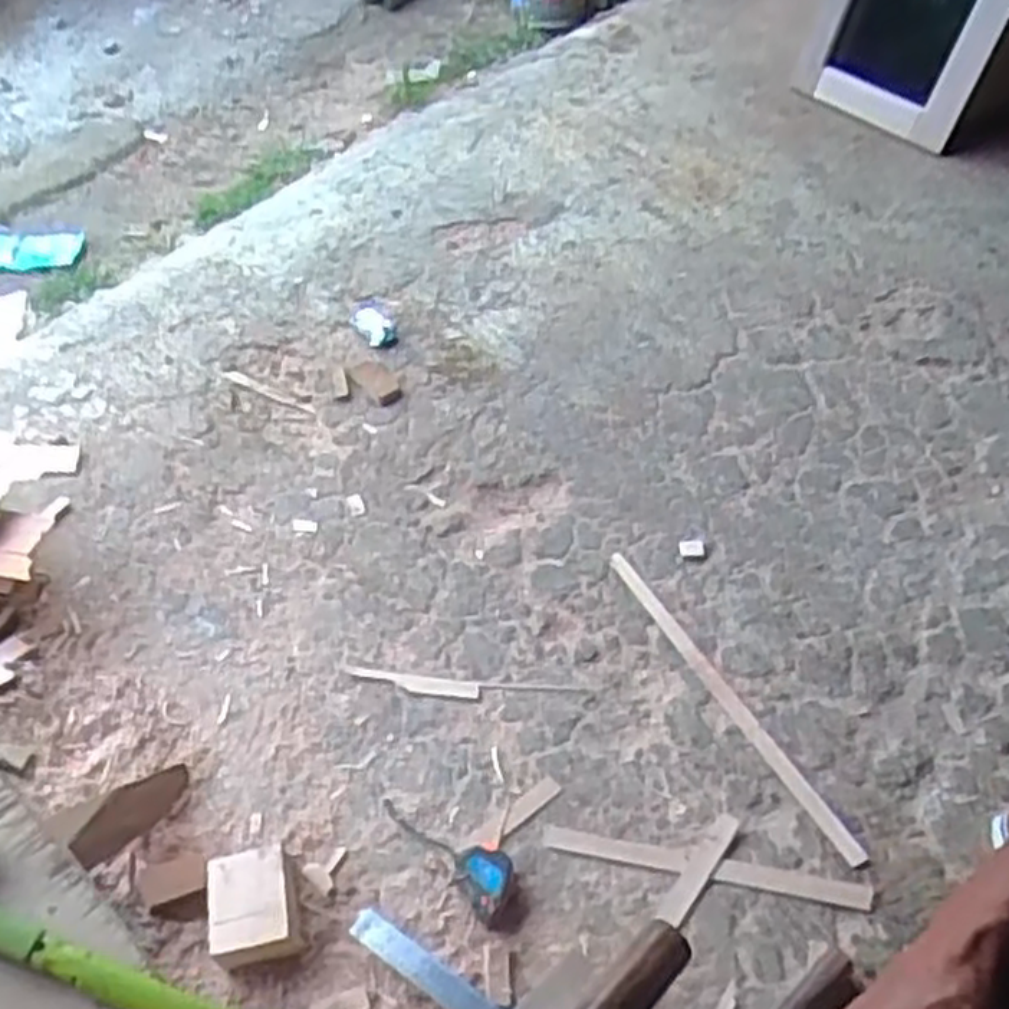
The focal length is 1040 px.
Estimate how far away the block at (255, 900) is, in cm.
126.7
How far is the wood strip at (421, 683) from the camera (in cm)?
150.9
